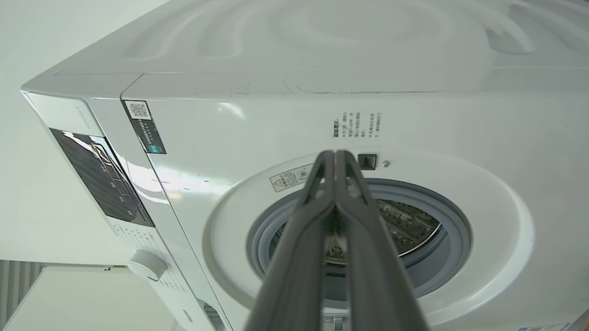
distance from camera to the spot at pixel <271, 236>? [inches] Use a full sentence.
The estimated depth of the spot at pixel <271, 236> from the camera is 18 in.
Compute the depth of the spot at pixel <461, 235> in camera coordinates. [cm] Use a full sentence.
In this image, the depth of the spot at pixel <461, 235> is roughly 42 cm.
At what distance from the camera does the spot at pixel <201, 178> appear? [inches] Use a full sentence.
Relative to the camera, the spot at pixel <201, 178> sits at a depth of 14 in.
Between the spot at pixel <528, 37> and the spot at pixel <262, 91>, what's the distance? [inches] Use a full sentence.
Taking depth into account, the spot at pixel <528, 37> and the spot at pixel <262, 91> are 15 in apart.
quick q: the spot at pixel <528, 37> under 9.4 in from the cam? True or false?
False.
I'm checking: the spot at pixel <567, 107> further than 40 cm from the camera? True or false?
False.
